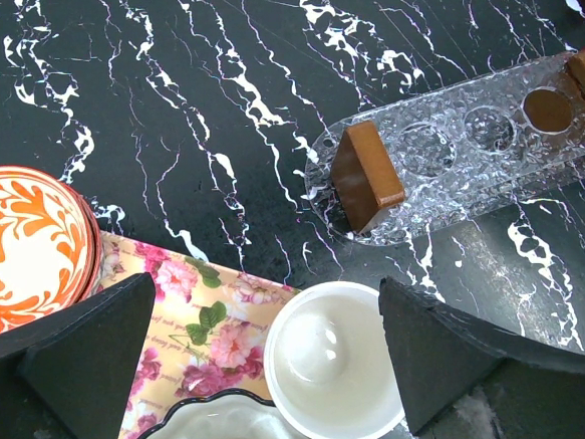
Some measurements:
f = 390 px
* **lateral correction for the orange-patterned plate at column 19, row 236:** Left.
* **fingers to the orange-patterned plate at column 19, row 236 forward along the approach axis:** 10 centimetres.
